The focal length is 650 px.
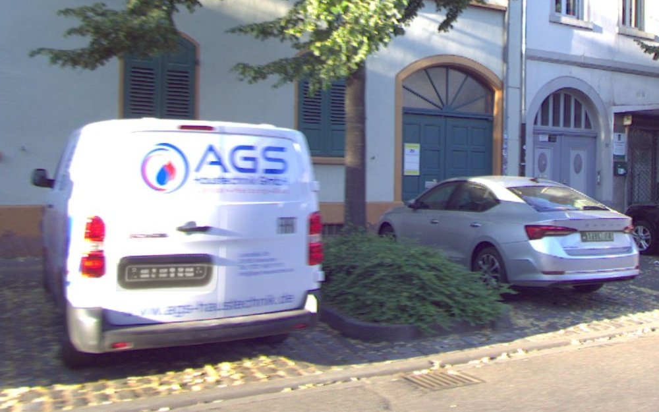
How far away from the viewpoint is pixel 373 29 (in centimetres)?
709

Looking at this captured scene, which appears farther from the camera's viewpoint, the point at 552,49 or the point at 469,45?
the point at 552,49

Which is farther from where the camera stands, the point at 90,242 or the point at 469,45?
the point at 469,45

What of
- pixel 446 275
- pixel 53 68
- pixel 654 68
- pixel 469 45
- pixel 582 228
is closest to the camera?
pixel 446 275

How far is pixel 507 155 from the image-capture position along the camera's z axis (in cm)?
1498

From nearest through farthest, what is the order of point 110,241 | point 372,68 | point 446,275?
point 110,241
point 446,275
point 372,68

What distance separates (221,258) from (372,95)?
9.21m

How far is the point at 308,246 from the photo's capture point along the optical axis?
520 centimetres

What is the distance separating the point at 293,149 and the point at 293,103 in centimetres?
768

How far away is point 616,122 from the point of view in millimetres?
16448

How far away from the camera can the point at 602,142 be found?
1635 cm

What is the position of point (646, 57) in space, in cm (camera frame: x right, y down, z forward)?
(869, -391, 1685)

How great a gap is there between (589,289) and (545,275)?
4.60 ft

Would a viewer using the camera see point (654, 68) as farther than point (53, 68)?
Yes

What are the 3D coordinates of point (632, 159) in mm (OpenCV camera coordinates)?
(8755, -1261, 17914)

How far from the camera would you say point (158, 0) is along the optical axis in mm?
8490

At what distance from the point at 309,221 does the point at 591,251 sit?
143 inches

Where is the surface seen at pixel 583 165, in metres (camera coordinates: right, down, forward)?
(6.71, -1.01, 16.54)

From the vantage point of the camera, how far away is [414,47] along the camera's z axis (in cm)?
1377

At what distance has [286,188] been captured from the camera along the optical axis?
507 centimetres

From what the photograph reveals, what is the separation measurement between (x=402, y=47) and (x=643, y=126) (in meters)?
8.84

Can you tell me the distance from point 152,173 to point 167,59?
24.7 ft

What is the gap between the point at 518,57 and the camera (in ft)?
49.2
